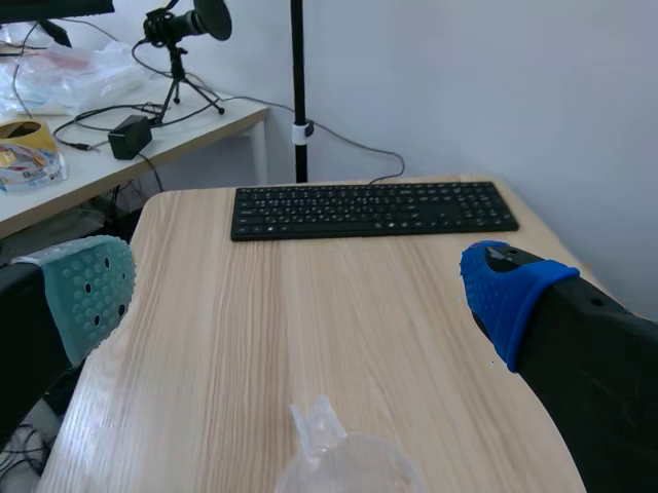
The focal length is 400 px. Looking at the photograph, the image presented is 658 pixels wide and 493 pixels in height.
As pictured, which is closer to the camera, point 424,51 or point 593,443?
point 593,443

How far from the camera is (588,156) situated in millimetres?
607

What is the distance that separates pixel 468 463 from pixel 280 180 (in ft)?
2.676

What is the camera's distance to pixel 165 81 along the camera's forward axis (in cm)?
100.6

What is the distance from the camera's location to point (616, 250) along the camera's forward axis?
64.8 cm

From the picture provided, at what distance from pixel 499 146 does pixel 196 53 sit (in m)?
0.739

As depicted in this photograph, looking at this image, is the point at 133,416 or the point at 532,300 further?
the point at 133,416

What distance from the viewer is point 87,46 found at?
1.082 m

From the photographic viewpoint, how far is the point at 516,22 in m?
0.576

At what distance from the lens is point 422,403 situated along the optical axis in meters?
0.373

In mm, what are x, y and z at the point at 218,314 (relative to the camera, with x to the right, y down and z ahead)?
(-132, 79, 452)

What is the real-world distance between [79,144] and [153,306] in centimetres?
47.9

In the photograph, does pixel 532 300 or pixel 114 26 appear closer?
pixel 532 300

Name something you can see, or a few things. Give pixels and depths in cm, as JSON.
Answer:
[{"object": "black keyboard", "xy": [370, 209], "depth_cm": 59.9}, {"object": "side desk", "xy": [211, 125], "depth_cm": 84.6}]

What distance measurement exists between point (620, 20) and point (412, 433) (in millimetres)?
566

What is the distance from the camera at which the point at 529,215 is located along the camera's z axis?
0.621m

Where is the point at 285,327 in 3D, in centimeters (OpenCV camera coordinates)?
(-5.5, 9.0, 44.1)

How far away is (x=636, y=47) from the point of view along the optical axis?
0.512 meters
